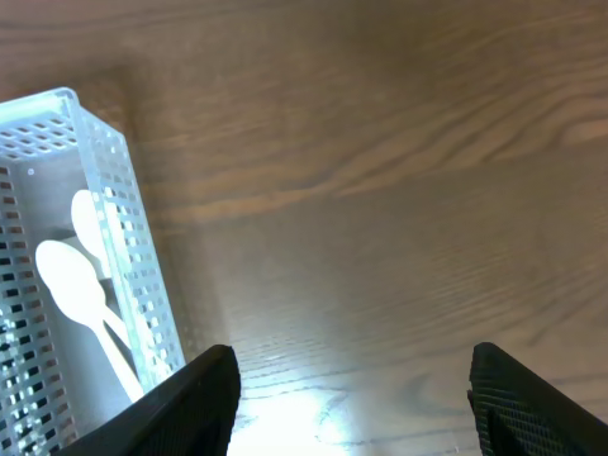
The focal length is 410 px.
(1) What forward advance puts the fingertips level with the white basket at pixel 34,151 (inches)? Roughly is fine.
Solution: approximately 11in
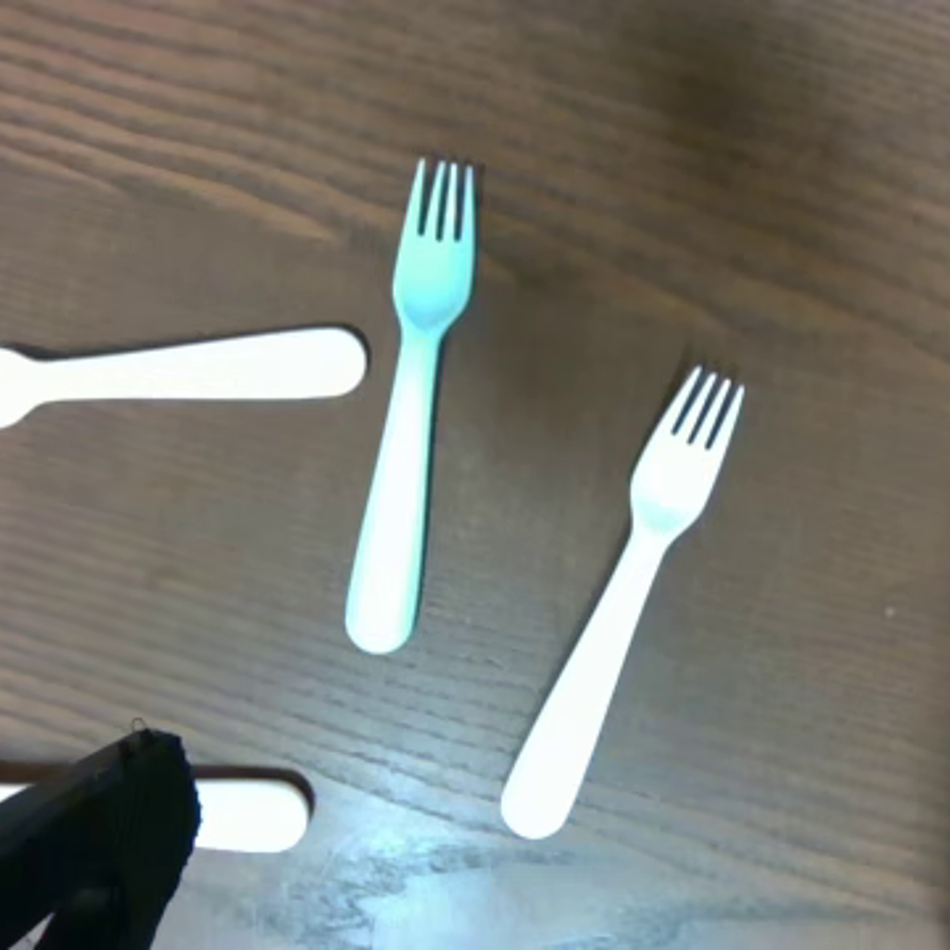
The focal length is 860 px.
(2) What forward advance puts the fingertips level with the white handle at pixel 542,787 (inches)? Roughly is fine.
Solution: approximately 5in
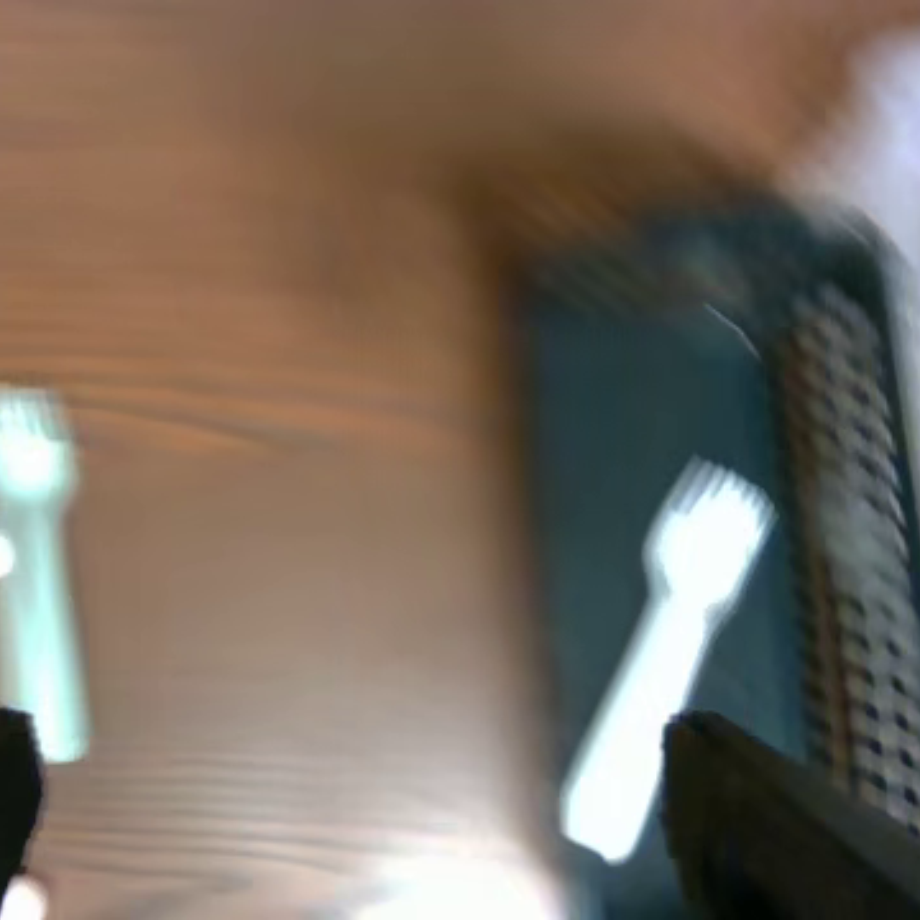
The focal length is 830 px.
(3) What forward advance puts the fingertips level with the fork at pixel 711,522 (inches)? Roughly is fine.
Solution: approximately 9in
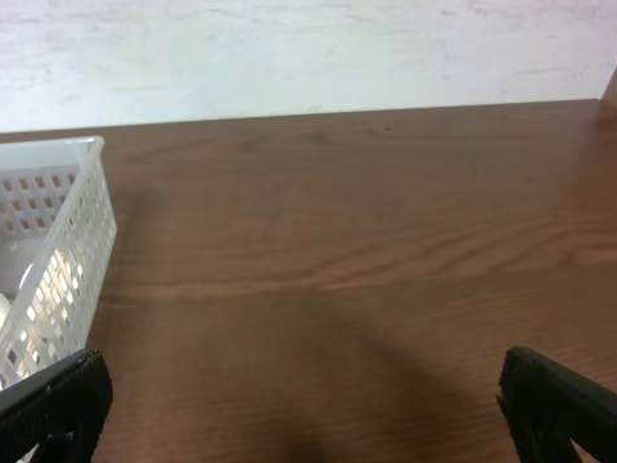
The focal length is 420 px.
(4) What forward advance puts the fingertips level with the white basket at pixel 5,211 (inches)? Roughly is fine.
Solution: approximately 11in
